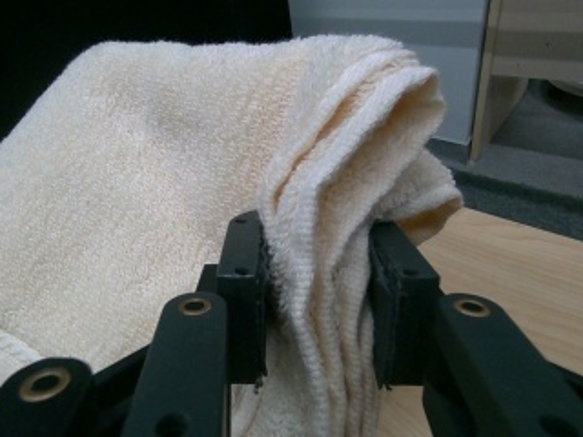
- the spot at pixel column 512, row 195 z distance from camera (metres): 1.336
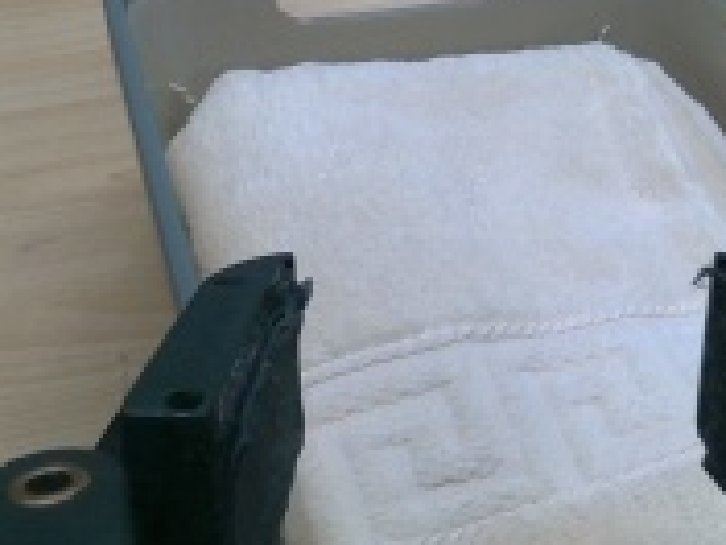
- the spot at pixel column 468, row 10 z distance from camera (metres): 0.317
